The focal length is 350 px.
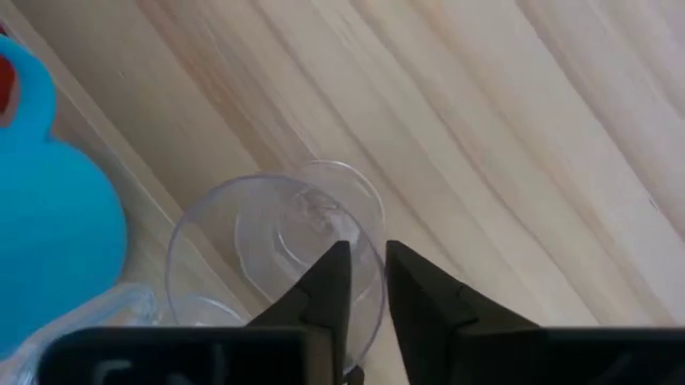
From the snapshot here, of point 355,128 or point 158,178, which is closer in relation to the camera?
point 355,128

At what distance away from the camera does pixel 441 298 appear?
0.069 m

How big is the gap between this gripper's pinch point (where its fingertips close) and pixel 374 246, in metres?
0.073

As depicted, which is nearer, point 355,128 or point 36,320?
point 36,320

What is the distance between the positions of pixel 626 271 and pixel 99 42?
0.989ft

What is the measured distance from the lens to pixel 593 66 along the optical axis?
15.4 centimetres

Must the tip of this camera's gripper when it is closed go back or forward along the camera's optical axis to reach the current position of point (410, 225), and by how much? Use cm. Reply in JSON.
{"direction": "forward", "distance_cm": 7.1}

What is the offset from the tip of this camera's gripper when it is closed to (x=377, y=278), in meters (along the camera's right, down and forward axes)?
(0.010, 0.026, 0.075)

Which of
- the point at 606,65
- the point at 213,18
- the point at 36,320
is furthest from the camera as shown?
the point at 213,18

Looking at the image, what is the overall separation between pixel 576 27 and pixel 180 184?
213 millimetres

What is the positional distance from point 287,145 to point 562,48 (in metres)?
0.138

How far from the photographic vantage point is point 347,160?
0.589 ft

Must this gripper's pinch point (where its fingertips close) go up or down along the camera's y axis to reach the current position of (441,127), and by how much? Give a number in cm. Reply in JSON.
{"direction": "up", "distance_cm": 5.2}

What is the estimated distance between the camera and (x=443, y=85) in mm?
166

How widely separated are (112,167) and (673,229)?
262 mm

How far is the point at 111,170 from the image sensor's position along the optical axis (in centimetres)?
15.6

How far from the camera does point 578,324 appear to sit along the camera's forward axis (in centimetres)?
17.5

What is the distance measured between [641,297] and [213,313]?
209 mm

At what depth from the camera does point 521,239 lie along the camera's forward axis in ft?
0.565

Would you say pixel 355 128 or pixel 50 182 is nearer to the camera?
pixel 50 182

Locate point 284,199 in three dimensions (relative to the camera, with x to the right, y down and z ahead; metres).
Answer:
(-0.030, 0.002, 0.186)

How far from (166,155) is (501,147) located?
179mm

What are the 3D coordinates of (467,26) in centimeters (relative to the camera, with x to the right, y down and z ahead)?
(5.9, -7.9, 16.0)

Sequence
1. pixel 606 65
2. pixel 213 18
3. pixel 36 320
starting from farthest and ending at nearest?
pixel 213 18, pixel 606 65, pixel 36 320

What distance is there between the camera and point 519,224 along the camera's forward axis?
171mm

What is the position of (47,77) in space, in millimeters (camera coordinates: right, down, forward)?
(-101, -41, 118)

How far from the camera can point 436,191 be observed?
17.5 centimetres
